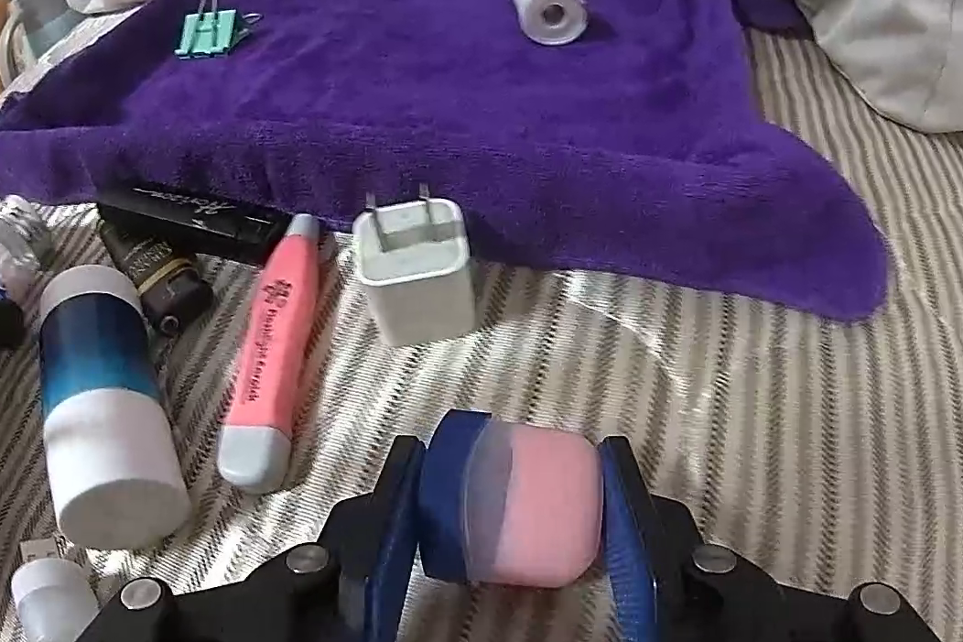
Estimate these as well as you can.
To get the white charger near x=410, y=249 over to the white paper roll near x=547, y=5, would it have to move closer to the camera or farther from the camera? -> farther
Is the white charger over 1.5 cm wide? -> Yes
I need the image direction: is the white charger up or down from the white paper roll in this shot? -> down
